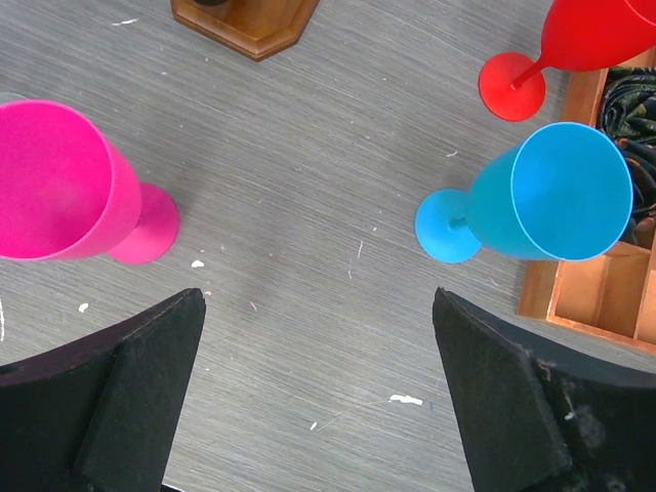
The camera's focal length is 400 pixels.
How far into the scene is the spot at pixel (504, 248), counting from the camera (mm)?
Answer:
271
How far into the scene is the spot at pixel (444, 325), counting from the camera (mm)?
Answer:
137
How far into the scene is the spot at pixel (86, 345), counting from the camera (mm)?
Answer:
92
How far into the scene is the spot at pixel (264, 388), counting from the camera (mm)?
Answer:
370
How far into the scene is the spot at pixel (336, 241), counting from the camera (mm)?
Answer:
388
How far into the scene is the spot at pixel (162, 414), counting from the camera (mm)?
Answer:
112
